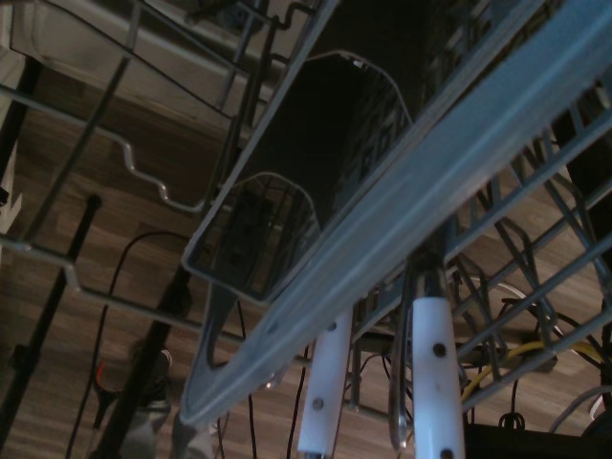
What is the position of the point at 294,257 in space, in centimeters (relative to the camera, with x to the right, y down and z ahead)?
(-0.9, 1.1, 24.3)

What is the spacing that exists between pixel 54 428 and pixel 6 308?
0.670 m

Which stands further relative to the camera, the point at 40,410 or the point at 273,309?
the point at 40,410

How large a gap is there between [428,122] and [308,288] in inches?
2.98

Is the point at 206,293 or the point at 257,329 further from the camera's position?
the point at 206,293

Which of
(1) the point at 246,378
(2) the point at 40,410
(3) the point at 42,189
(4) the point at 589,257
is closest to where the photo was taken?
(1) the point at 246,378

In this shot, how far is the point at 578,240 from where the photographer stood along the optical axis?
1.277m

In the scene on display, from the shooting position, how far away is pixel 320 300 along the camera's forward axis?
0.395 ft

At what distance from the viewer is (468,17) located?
0.622 ft

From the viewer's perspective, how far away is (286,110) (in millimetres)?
250

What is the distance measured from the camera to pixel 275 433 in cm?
196.8

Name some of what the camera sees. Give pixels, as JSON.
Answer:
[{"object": "fork", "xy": [436, 378]}]

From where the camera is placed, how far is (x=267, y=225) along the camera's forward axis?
0.286 metres

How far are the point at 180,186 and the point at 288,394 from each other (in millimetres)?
849

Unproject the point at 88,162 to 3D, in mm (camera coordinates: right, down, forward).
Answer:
(-478, -150, 1222)

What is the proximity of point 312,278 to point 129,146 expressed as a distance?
21.1 cm

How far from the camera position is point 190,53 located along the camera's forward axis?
684 mm

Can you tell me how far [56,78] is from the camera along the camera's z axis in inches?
42.99
